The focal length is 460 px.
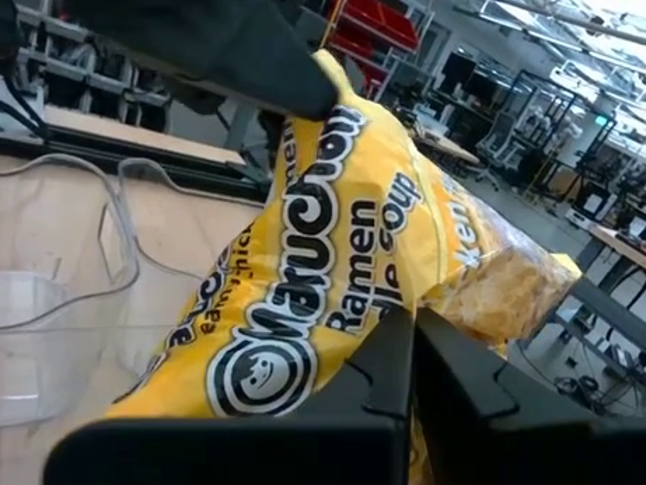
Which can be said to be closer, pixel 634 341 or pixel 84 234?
pixel 84 234

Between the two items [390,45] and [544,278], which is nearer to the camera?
[544,278]

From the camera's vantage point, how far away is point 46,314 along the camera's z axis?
37.1 cm

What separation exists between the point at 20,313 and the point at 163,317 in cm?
10.4

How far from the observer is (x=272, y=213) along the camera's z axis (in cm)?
12.1

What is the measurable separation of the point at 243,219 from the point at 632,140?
5541 millimetres

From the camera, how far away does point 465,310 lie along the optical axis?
0.12 metres

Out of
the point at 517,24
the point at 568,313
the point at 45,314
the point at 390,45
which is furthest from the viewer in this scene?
the point at 517,24

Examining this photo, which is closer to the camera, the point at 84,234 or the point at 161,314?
the point at 161,314

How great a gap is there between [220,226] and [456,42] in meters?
5.24

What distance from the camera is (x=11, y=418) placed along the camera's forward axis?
11.53 inches

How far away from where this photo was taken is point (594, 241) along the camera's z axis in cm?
221.1

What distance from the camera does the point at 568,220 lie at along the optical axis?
5443 mm

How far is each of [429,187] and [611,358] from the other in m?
2.73

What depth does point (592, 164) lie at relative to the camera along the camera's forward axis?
5126 mm

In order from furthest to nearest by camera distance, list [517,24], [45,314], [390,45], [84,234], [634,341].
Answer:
[517,24], [390,45], [634,341], [84,234], [45,314]

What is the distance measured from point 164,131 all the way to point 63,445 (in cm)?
234.0

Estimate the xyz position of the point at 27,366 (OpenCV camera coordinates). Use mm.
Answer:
(-201, 85, 327)

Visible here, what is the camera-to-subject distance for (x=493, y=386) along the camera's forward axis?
6.4 centimetres

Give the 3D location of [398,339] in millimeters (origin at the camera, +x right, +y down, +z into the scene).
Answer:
(14, 18, 83)

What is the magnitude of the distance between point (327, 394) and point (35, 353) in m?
0.35

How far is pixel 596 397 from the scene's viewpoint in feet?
7.61

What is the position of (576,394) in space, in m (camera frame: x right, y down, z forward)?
(1.352, 0.811, 2.282)
